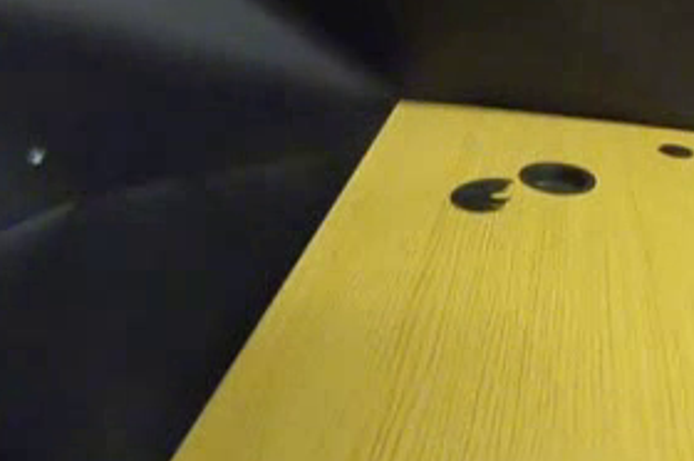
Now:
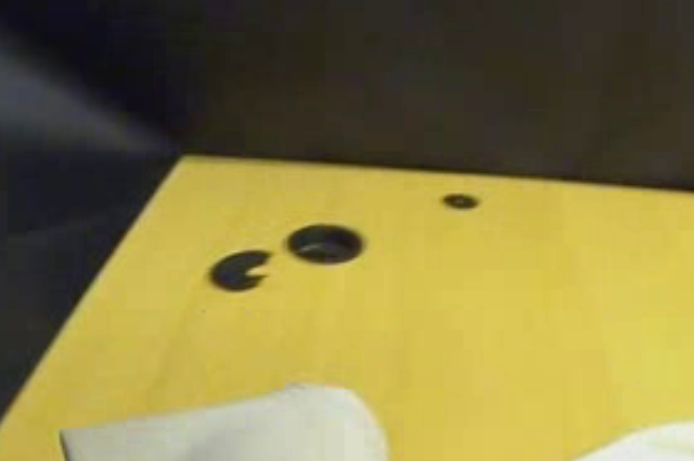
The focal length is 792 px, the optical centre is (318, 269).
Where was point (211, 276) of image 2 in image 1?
[454, 199]
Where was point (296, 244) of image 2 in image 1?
[529, 177]
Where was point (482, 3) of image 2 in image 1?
out of view
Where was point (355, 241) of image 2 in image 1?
[585, 178]
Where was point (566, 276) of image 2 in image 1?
out of view
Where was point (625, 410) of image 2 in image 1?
out of view
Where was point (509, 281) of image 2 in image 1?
out of view
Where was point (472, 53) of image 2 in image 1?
out of view
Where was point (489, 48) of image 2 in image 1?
out of view
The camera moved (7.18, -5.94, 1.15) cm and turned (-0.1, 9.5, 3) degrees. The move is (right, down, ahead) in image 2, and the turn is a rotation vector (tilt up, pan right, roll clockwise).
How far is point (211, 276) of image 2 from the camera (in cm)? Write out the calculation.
In image 1: (454, 199)
Lens distortion: too large to triangulate
Depth by eye ~ 51.6 cm
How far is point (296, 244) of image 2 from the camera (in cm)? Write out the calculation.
In image 1: (529, 177)
Lens distortion: too large to triangulate
Depth by eye ~ 55.7 cm
